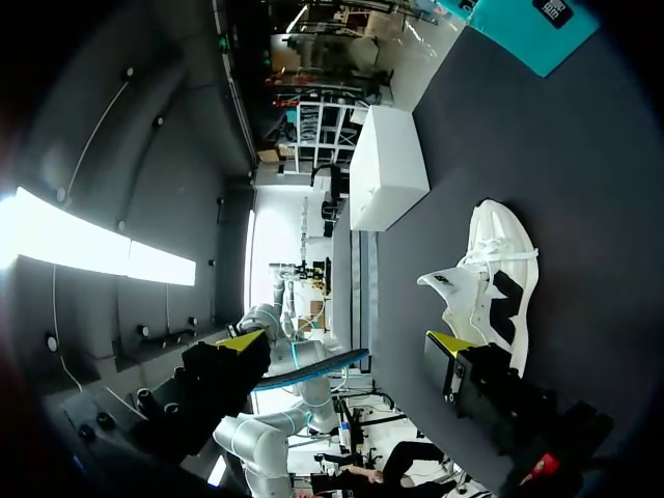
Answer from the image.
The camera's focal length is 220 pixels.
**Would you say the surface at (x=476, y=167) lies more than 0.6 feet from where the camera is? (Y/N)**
Y.

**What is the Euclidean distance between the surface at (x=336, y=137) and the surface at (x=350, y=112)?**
Approx. 2.1 feet.

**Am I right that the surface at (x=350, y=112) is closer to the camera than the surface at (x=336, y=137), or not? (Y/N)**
Y.

